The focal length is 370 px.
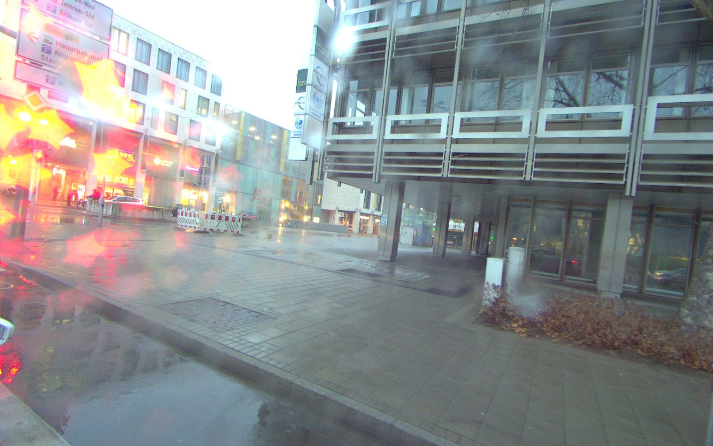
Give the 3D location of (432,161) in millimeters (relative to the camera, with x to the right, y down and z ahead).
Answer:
(2690, -2509, 13350)

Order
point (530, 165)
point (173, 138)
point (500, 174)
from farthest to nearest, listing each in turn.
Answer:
point (173, 138) > point (500, 174) > point (530, 165)

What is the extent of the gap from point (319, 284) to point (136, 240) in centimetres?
797

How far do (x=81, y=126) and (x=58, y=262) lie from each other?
45041 millimetres

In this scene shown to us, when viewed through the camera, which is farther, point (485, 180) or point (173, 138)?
point (173, 138)

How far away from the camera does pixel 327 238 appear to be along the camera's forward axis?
3174cm

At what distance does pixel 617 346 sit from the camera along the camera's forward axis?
5.39m

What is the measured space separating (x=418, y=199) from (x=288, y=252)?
946 centimetres

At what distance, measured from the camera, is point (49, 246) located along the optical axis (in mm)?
9619

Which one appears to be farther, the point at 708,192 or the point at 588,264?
the point at 588,264

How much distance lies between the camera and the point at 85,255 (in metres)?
8.65

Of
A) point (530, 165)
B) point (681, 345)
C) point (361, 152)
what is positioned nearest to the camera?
point (681, 345)

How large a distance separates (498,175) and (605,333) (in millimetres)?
7238

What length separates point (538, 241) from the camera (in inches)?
572

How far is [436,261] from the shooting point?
1704 cm

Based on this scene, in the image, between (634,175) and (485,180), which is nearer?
(634,175)

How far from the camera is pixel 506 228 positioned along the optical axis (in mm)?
14935

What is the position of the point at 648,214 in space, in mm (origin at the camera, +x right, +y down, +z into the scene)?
(11302, -696, 14252)

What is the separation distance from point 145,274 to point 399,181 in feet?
31.7

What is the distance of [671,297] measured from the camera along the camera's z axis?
1249 cm

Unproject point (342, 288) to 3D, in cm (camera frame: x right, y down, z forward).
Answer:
(-32, 115, 792)

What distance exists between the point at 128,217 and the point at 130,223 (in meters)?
0.47

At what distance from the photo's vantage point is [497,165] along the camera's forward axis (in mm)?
12291
